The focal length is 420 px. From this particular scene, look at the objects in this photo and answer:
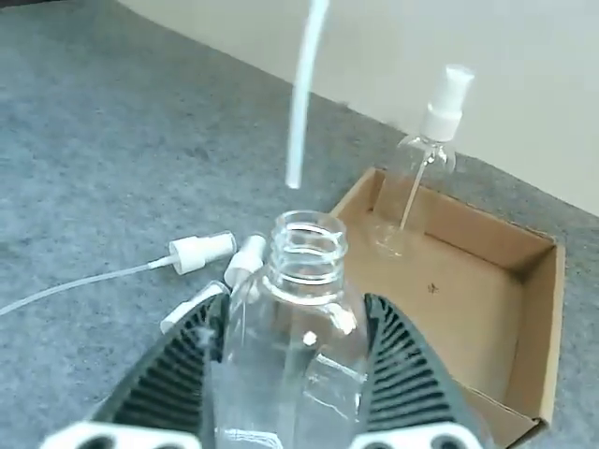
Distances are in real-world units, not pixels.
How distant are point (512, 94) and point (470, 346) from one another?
278 millimetres

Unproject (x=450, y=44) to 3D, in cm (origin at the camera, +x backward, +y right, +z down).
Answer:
(-43.8, 14.5, -18.7)

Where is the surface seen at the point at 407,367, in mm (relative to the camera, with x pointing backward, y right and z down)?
(-93, 21, 31)

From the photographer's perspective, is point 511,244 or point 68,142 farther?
point 68,142

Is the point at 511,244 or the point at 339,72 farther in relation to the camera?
the point at 339,72

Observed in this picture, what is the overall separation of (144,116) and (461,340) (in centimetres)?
36.4

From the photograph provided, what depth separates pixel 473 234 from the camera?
34.0cm

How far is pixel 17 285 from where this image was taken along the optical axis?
0.853ft

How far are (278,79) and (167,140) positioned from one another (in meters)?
0.212

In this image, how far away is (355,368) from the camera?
0.107 m

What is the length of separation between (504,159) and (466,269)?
0.185 m

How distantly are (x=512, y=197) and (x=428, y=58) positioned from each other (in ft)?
0.567

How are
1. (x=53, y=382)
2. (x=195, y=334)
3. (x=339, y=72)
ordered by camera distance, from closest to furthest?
(x=195, y=334)
(x=53, y=382)
(x=339, y=72)

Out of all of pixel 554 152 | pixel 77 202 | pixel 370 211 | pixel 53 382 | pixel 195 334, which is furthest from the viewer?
pixel 554 152

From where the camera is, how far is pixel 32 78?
45.6 centimetres

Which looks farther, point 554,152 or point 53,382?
point 554,152

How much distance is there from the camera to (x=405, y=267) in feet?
1.070

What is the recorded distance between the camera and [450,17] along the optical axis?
1.402 feet

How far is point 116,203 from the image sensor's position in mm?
330

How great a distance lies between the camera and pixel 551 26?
15.17 inches

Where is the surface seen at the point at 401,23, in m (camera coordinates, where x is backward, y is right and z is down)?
(-0.456, 0.097, -0.216)

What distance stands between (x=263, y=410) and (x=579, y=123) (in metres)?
0.432

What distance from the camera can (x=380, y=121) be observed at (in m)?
0.518
